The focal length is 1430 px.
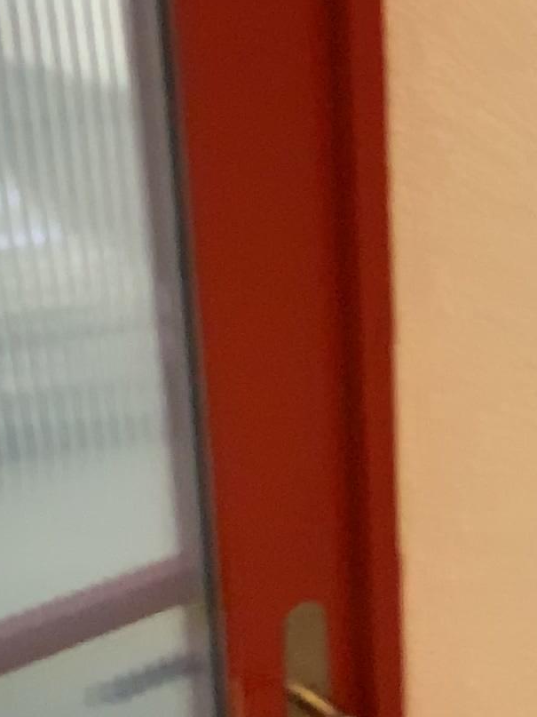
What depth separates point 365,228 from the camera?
1.01 metres

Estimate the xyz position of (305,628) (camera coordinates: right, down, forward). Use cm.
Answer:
(3, 21, 111)

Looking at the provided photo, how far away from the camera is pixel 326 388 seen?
1.05m

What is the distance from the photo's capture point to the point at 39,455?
2.25 m

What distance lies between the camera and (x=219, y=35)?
0.92 metres

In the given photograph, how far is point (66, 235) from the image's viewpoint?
208 centimetres

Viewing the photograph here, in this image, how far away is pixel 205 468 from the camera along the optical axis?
1.02 metres

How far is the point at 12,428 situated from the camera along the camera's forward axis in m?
2.26

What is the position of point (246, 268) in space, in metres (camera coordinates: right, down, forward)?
(-0.02, -0.06, 0.98)

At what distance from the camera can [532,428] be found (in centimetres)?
93

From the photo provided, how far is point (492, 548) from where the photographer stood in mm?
998
